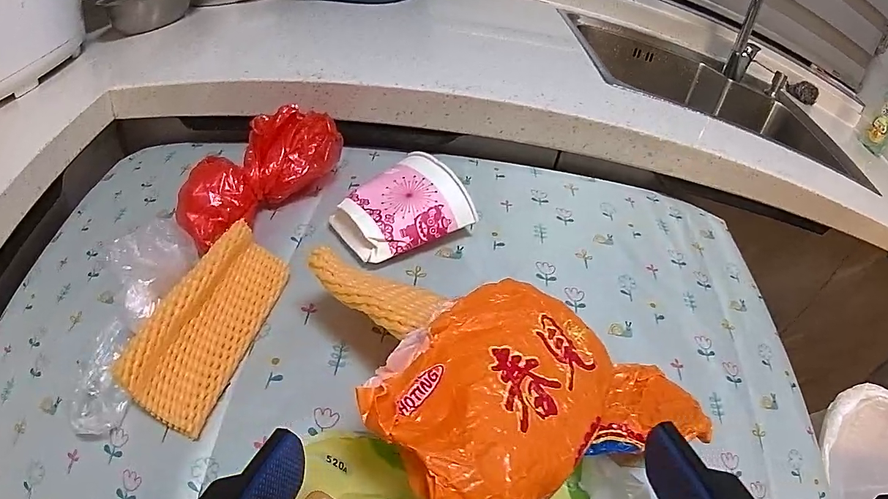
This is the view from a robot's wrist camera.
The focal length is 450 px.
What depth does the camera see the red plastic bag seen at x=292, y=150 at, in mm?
Approximately 323 mm
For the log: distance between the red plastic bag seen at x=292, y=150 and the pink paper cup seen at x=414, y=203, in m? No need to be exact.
Approximately 0.11 m
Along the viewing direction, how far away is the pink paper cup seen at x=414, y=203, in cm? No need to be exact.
Approximately 32 cm
